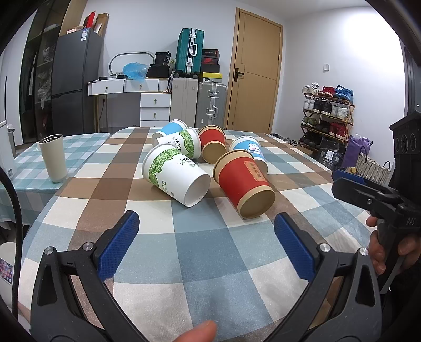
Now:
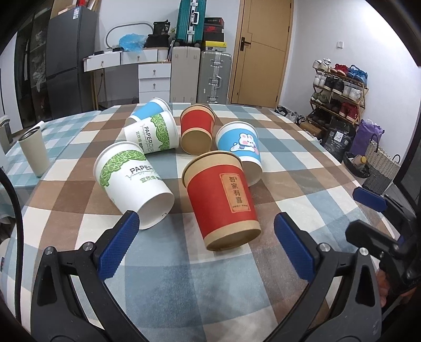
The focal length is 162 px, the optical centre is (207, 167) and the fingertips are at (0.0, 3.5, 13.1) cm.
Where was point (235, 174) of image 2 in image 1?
[253, 162]
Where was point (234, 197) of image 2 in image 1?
[255, 173]
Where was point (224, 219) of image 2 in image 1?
[251, 185]
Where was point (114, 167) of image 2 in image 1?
[166, 158]
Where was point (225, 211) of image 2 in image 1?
[251, 181]
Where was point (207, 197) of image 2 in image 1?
[236, 176]
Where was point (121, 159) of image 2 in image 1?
[171, 153]
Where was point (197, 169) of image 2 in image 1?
[226, 161]
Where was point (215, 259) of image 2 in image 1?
[245, 224]
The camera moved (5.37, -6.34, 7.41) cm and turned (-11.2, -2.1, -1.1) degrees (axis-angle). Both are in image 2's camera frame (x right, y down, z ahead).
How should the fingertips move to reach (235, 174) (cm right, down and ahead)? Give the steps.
Match in image 1: (253, 162)
Lens distortion: small
With the camera's turn undone = (253, 162) rotated by (11.2, 2.1, 1.1) degrees = (261, 130)
Disparity in y = 130 - 174 = -44 px
Pixels from centre = 130 - 167 = -37 px
Depth = (focal length · move down - pixels from centre · move ahead) / disparity = (162 · (-6.34) - (-37) · 7.41) / (-44) = (-1027.08 - (-274.17)) / (-44) = -752.91 / (-44) = 17.1 cm
Right of the camera = (x - centre x) · depth / focal length = (235 - 207) · 17.1 / 162 = 3.0 cm
Down from the camera = (y - centre y) · depth / focal length = (174 - 167) · 17.1 / 162 = 0.7 cm
Offset = (right, down, depth) - fingertips = (3.0, 0.7, 17.1) - (0.0, 3.5, 13.1) = (3.0, -2.8, 4.0) cm
Is that point where the fingertips would close? no
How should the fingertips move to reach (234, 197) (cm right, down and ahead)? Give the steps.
Match in image 1: (255, 173)
Lens distortion: small
With the camera's turn undone = (255, 173) rotated by (11.2, 2.1, 1.1) degrees = (262, 142)
Disparity in y = 142 - 197 = -55 px
Pixels from centre = 142 - 167 = -25 px
Depth = (focal length · move down - pixels from centre · move ahead) / disparity = (162 · (-6.34) - (-25) · 7.41) / (-55) = (-1027.08 - (-185.25)) / (-55) = -841.83 / (-55) = 15.3 cm
Right of the camera = (x - centre x) · depth / focal length = (234 - 207) · 15.3 / 162 = 2.6 cm
Down from the camera = (y - centre y) · depth / focal length = (197 - 167) · 15.3 / 162 = 2.8 cm
Offset = (right, down, depth) - fingertips = (2.6, 2.8, 15.3) - (0.0, 3.5, 13.1) = (2.6, -0.7, 2.2) cm
Is that point where the fingertips would close? no
